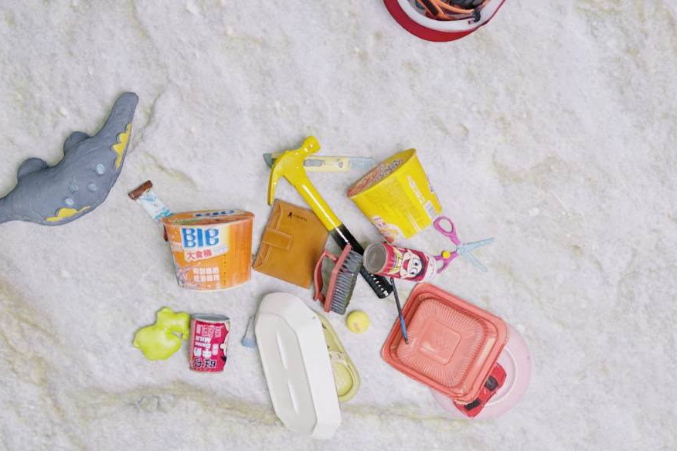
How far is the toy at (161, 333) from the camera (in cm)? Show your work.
Edge pixels: (143, 354), (187, 313)
Physical size parallel to the image plane ≈ 10.4 cm
Size in the image = sqrt((187 - 143)^2 + (354 - 313)^2) = 60 px
Focal length ≈ 710 px
Depth = focal length * physical size / size in the image = 710 * 10.4 / 60 = 123.1 cm
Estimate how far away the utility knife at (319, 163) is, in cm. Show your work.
Edge pixels: (264, 160), (376, 164)
Physical size parallel to the image plane ≈ 19.1 cm
Size in the image = sqrt((376 - 264)^2 + (164 - 160)^2) = 112 px
Depth = focal length * physical size / size in the image = 710 * 19.1 / 112 = 121.1 cm
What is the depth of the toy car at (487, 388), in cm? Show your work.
Edge pixels: (462, 413), (505, 370)
Physical size parallel to the image plane ≈ 10.4 cm
Size in the image = sqrt((505 - 462)^2 + (413 - 370)^2) = 61 px
Depth = focal length * physical size / size in the image = 710 * 10.4 / 61 = 121.0 cm
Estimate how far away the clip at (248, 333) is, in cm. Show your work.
Edge pixels: (250, 315), (250, 348)
Physical size parallel to the image plane ≈ 5.7 cm
Size in the image = 348 - 315 = 33 px
Depth = focal length * physical size / size in the image = 710 * 5.7 / 33 = 122.6 cm
